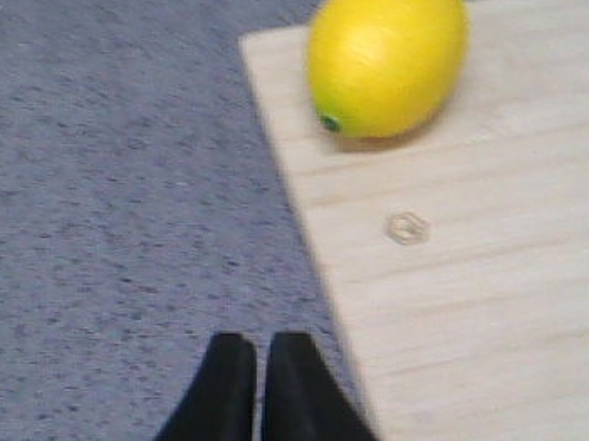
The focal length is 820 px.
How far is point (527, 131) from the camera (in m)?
0.383
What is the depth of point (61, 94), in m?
0.429
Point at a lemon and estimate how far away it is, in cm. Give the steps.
Location: (386, 44)
Opposite edges: (307, 47), (465, 47)
Span in the image = 465 - 307 = 158 px
Physical span ~ 6.8 cm
Distance from the camera = focal length * physical span / span in the image = 820 * 6.8 / 158 = 35.3 cm
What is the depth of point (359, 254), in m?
0.337
